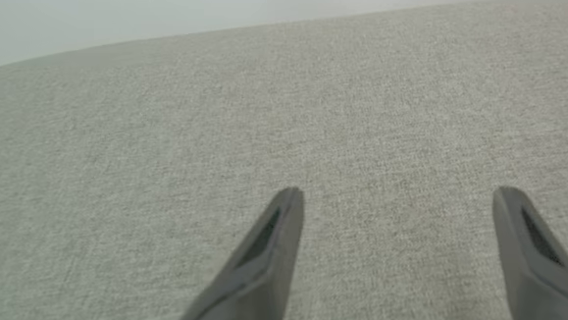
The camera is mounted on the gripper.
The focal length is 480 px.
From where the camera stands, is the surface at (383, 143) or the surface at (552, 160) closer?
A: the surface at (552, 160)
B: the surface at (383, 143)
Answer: A
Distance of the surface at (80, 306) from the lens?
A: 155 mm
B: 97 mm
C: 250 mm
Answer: A
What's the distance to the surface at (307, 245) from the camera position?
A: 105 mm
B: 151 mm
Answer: B
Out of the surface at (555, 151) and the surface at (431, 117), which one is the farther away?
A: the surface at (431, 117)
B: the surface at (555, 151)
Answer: A
